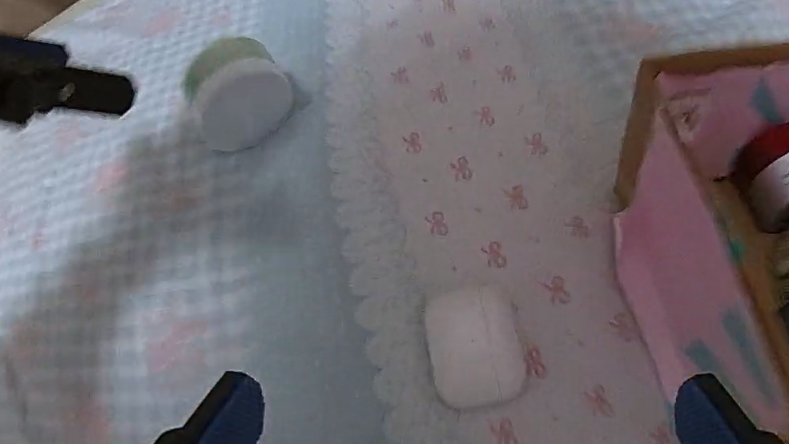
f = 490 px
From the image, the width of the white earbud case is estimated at 4.4 centimeters.
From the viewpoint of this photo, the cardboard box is 20.7 centimeters away.
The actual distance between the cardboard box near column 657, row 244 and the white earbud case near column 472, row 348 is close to 9.8 centimeters.
